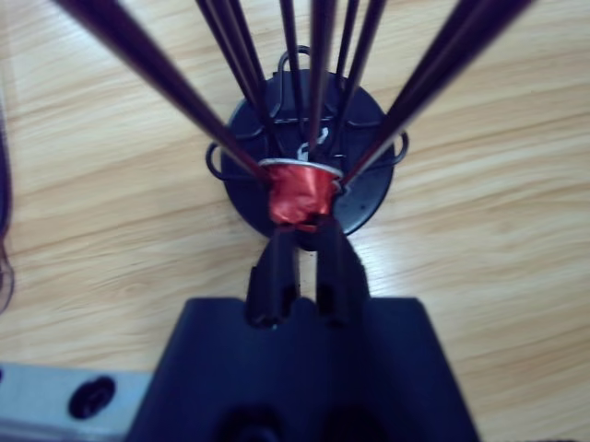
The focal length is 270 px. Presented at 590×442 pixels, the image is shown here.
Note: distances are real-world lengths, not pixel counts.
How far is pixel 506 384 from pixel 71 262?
30.9cm

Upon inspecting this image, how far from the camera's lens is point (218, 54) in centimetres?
17.8

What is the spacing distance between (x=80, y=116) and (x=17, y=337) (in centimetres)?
16.1

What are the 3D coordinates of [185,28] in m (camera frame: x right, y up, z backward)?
(-0.076, 0.135, -0.177)

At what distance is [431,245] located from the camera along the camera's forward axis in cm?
18.2

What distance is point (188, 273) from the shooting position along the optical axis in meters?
0.184

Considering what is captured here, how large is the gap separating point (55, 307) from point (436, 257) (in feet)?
0.858

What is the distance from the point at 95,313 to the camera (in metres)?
0.185

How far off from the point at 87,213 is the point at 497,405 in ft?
1.016

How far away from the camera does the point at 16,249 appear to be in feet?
0.603

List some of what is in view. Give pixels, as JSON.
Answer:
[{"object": "small red foil coffee capsule", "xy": [300, 197]}, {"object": "black wire capsule rack", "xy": [373, 189]}]

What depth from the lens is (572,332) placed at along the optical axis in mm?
184

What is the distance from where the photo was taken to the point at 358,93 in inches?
6.76

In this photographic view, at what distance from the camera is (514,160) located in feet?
0.588

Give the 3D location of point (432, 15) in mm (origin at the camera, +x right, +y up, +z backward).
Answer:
(85, 143, -175)
